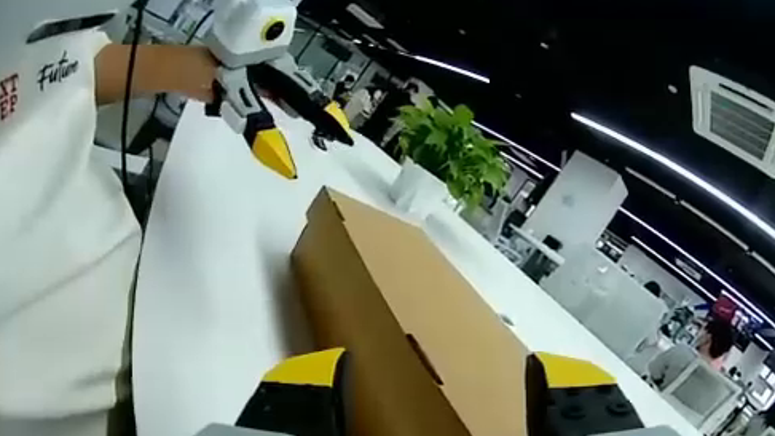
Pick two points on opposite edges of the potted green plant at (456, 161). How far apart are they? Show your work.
Physical span: about 28.9 cm
Edges: (403, 157), (505, 166)
Apparent span = sqrt((505 - 403)^2 + (166 - 157)^2) = 102 px
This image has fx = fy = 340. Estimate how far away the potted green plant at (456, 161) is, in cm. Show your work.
Distance = focal length * physical span / apparent span = 340 * 28.9 / 102 = 96.3 cm
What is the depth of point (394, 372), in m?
0.186
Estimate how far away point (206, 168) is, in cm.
39.1
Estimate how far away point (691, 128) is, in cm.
242.0
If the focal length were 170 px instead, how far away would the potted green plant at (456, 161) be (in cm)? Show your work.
Distance = focal length * physical span / apparent span = 170 * 28.9 / 102 = 48.2 cm
